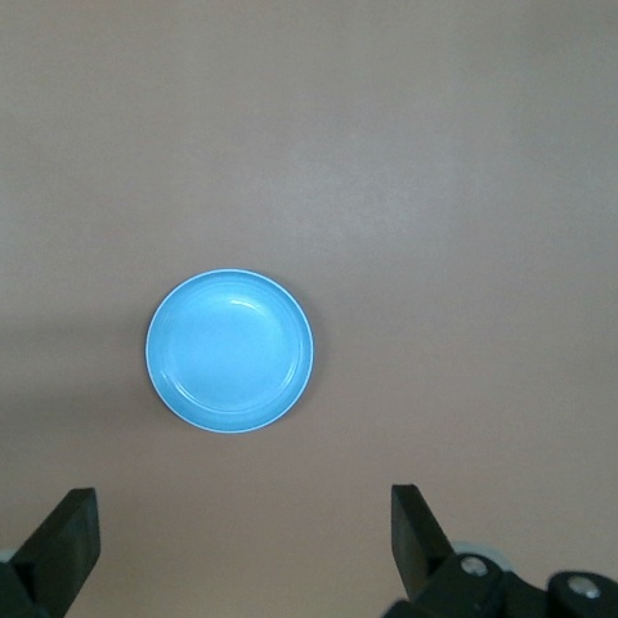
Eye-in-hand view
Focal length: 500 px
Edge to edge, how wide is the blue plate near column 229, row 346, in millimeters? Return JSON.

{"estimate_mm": 197}

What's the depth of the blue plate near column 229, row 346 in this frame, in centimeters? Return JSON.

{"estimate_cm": 60.5}

